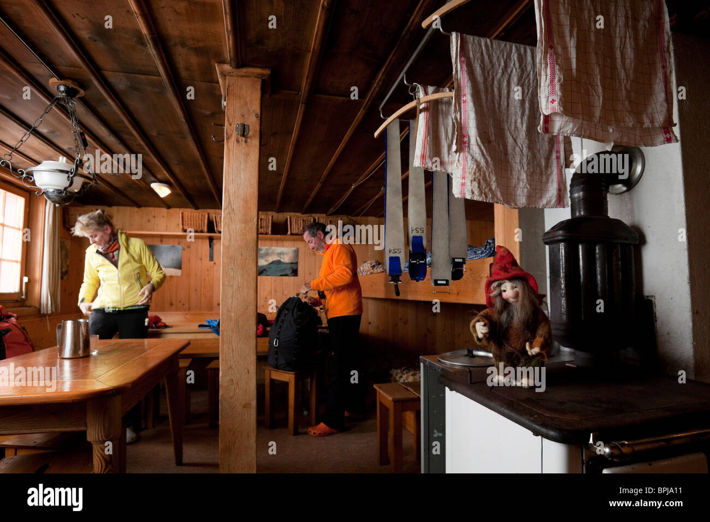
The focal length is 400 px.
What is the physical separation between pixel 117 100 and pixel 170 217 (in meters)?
3.77

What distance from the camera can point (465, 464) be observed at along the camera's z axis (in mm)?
1416

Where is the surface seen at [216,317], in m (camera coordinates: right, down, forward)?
(-2.08, 0.85, 5.98)

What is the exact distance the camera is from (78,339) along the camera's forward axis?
6.83 feet

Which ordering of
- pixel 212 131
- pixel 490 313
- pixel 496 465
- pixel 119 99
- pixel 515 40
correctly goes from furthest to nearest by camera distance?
pixel 212 131
pixel 119 99
pixel 515 40
pixel 490 313
pixel 496 465

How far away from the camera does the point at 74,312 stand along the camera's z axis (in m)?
5.99

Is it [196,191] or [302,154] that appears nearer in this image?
[302,154]

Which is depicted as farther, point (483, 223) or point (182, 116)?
point (483, 223)

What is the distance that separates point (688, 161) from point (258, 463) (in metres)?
3.02

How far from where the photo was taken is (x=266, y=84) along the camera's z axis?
2645mm

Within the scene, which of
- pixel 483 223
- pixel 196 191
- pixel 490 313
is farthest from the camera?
pixel 483 223

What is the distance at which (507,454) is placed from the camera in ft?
3.90

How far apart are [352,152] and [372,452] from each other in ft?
8.96

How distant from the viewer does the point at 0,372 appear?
1703 mm

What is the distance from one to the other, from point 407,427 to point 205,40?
324cm

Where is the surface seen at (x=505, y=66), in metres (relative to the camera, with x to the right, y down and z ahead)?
(0.69, -0.89, 1.83)

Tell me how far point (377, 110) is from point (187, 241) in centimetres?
468

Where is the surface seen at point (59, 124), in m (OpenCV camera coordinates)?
(-2.57, -1.19, 3.48)

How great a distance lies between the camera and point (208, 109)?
10.4ft

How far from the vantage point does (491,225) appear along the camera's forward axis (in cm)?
756

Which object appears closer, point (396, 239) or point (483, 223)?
point (396, 239)

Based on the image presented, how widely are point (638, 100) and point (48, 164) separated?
335cm

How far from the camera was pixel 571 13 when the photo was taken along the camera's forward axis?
1374mm
